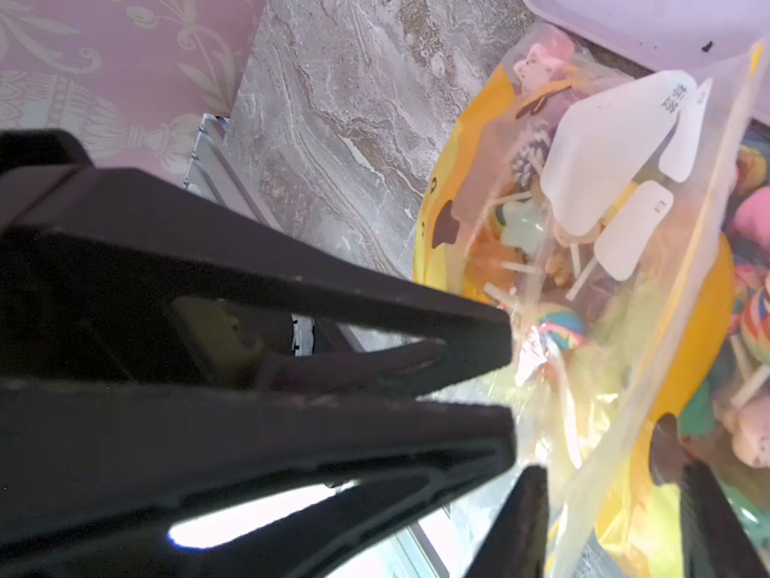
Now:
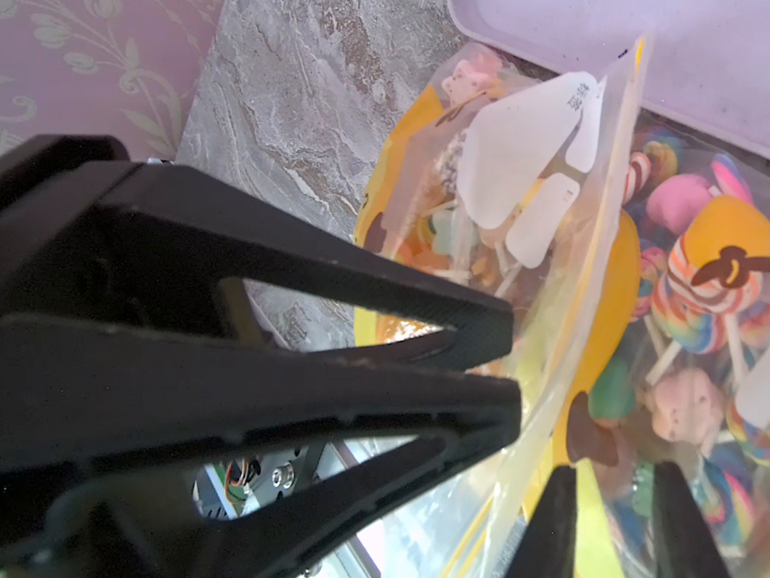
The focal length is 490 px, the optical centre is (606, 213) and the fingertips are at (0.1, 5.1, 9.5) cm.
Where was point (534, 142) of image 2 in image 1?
[625, 145]
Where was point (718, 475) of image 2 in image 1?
out of view
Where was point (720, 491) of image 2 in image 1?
out of view
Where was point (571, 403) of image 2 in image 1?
[655, 424]
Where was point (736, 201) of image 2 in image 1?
out of view
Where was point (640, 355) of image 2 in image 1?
[724, 375]
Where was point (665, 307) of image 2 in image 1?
[756, 329]
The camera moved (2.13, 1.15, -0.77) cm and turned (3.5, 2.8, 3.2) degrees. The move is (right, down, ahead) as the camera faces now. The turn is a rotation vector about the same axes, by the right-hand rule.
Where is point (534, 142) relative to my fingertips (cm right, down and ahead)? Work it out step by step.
In image 1: (625, 145)
Lens distortion: small
Without the rotation = (625, 145) rotated by (-3.5, -2.8, -3.2) degrees = (598, 175)
Parallax in x = 598 - 534 = 64 px
Pixels from centre = 598 - 606 = -8 px
Depth = (focal length · move right - pixels from centre · move ahead) / parallax = (490 · 2.13 - (-8) · (-0.77)) / 64 = (1043.7 - 6.16) / 64 = 1037.54 / 64 = 16.2 cm
Right of the camera = (x - centre x) · depth / focal length = (534 - 606) · 16.2 / 490 = -2.4 cm
Down from the camera = (y - centre y) · depth / focal length = (142 - 213) · 16.2 / 490 = -2.3 cm
From the fingertips = (right, down, depth) - fingertips = (-2.4, -2.3, 16.2) - (0.1, 5.1, 9.5) = (-2.5, -7.4, 6.7) cm
If I closed now, would that point be between the fingertips? no
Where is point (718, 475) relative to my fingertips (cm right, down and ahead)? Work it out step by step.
In image 1: out of view, so can't triangulate
Depth by eye ≈ 14.9 cm
Right of the camera ≈ 3.4 cm
Down from the camera ≈ 7.4 cm
From the fingertips = (right, down, depth) - fingertips = (3.4, 7.4, 14.9) - (0.1, 5.1, 9.5) = (3.3, 2.3, 5.4) cm
If I closed now, would that point be between the fingertips? no
